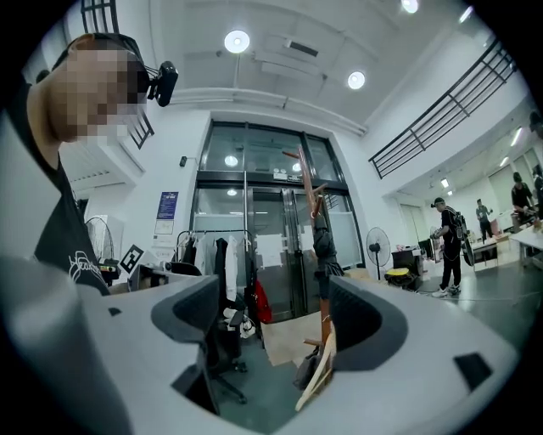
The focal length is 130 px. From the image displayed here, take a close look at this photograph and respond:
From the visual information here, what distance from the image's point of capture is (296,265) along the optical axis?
6.893 ft

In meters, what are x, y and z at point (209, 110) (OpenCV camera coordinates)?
(-1.461, -2.486, 2.338)

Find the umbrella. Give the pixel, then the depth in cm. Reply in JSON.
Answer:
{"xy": [323, 245], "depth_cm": 37.1}

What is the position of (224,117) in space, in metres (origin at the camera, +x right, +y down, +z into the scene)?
(-1.174, -2.414, 2.604)

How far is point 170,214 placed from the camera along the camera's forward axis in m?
1.530

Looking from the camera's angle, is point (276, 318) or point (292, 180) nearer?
point (276, 318)

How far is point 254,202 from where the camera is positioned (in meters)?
2.269

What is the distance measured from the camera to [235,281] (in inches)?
50.14

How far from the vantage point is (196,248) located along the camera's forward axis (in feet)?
4.273

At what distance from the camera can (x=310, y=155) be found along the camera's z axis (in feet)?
9.738

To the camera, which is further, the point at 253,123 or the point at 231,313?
the point at 253,123

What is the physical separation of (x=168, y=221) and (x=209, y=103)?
9.381 feet

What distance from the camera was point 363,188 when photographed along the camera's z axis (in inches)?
108.74

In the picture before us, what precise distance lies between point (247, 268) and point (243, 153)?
231.9 centimetres

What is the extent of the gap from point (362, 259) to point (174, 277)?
131.11 inches

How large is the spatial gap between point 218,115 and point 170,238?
292.6cm

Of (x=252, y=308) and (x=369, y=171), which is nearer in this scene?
(x=252, y=308)

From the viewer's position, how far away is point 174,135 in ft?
6.268
